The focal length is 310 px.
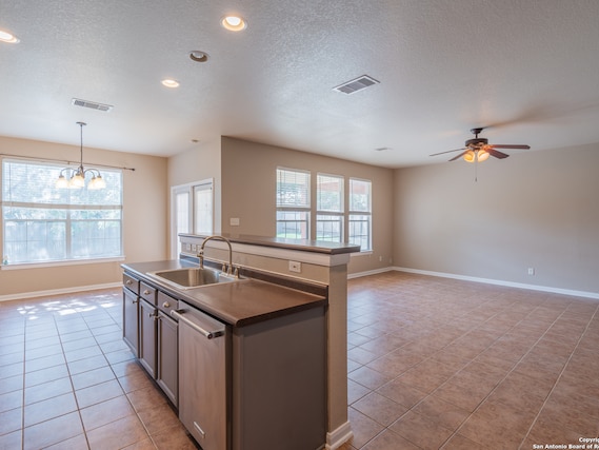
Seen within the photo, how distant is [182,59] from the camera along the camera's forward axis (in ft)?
8.12

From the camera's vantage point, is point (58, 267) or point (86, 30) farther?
point (58, 267)

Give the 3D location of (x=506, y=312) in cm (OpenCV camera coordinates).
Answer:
(307, 130, 469)

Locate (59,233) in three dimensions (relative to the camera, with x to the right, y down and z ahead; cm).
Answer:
(-432, 15, 530)

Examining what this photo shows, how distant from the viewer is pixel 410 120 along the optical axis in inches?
166

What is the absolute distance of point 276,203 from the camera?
562 centimetres

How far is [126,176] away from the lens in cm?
599

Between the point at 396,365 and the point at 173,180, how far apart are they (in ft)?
17.7

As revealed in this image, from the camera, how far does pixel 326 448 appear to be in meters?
1.89

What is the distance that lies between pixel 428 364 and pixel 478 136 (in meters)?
3.77

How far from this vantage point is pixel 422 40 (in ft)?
7.52

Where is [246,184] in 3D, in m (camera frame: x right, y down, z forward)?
(-0.90, -0.68, 5.14)

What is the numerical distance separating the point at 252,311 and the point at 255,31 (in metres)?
1.88

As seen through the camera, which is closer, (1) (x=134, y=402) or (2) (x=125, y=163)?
(1) (x=134, y=402)

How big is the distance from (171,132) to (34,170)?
2.69 m

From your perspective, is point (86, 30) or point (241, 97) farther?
point (241, 97)

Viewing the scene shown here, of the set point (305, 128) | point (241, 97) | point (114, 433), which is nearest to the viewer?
point (114, 433)

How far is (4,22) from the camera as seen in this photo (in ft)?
6.43

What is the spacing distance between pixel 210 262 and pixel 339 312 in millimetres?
1568

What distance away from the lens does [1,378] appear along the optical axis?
253cm

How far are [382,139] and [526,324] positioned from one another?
3.34m

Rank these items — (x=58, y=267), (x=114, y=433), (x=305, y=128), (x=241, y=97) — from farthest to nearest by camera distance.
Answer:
(x=58, y=267)
(x=305, y=128)
(x=241, y=97)
(x=114, y=433)

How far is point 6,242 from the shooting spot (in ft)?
15.8
